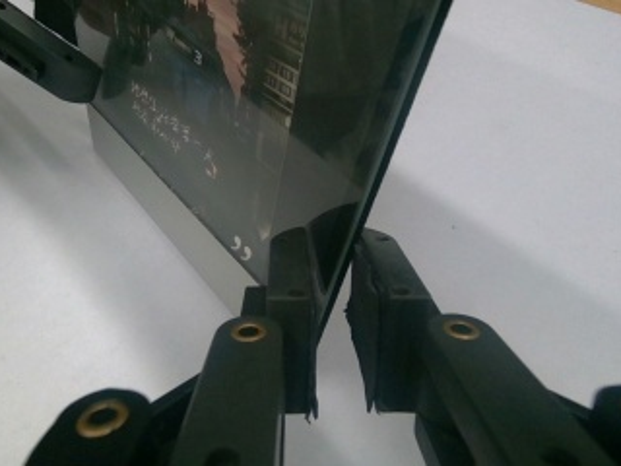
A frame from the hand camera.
<question>Along the viewing direction, how far away is the spot at pixel (546, 350)?
a) 94 millimeters
b) 155 millimeters
c) 57 millimeters
d) 35 millimeters</question>
<answer>b)</answer>
<question>Depth reading at the spot at pixel (458, 358)?
a) 64 millimeters
b) 113 millimeters</question>
<answer>a)</answer>
<question>From the camera's viewpoint, is the spot at pixel (292, 255) closer in than the spot at pixel (503, 408)?
a) Yes
b) No</question>
<answer>b)</answer>
<question>Based on this photo, what's the distance between the spot at pixel (503, 408) and the spot at pixel (292, 255)?
a) 33 millimeters
b) 47 millimeters
c) 94 millimeters
d) 66 millimeters</question>
<answer>b)</answer>
<question>Please tell me whether the spot at pixel (134, 399) or the spot at pixel (189, 154) is farther from the camera.
a) the spot at pixel (134, 399)
b) the spot at pixel (189, 154)</question>
<answer>b)</answer>
<question>The spot at pixel (503, 259) closer than 100 millimeters to the lens?
a) Yes
b) No</question>
<answer>b)</answer>
<question>How distant is the spot at pixel (134, 399) from the spot at pixel (189, 154)?
a) 288 millimeters
b) 88 millimeters
c) 520 millimeters
d) 159 millimeters</question>
<answer>b)</answer>
<question>The spot at pixel (546, 350) from the spot at pixel (458, 358), distance?
a) 113 millimeters
b) 80 millimeters
c) 159 millimeters</question>
<answer>a)</answer>
